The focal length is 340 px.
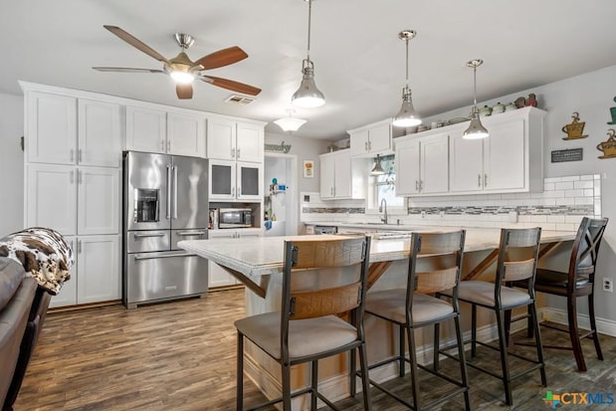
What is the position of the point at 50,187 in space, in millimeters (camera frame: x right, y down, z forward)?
(-2767, -191, 3696)

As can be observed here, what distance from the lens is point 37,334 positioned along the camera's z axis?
1849 millimetres

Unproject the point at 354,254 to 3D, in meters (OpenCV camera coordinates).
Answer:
(0.19, 0.20, 1.42)

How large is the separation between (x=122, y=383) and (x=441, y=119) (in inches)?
175

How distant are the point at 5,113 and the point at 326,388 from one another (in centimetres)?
458

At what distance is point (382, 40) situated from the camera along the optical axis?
8.67 ft

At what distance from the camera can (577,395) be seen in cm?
204

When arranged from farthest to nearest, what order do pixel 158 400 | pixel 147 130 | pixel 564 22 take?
1. pixel 147 130
2. pixel 564 22
3. pixel 158 400

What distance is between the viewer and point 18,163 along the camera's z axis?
4007 millimetres

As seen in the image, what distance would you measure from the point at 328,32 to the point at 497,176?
7.72 feet

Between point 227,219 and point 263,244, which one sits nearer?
point 263,244

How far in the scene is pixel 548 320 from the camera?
3454mm

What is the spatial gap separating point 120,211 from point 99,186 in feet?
1.19

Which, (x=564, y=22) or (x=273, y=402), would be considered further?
(x=564, y=22)

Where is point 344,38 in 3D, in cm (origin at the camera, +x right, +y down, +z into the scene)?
(28, -127, 262)

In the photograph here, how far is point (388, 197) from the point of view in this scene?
545cm

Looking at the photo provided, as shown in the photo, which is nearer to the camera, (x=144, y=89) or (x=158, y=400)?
(x=158, y=400)

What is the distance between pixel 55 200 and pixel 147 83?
1.62 metres

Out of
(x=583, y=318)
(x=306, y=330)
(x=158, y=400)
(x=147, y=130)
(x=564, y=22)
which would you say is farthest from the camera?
(x=147, y=130)

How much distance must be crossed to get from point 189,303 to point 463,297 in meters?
3.21

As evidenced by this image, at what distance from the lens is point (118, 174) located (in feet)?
13.3

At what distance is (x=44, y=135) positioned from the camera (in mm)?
3676

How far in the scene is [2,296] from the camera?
1044 mm
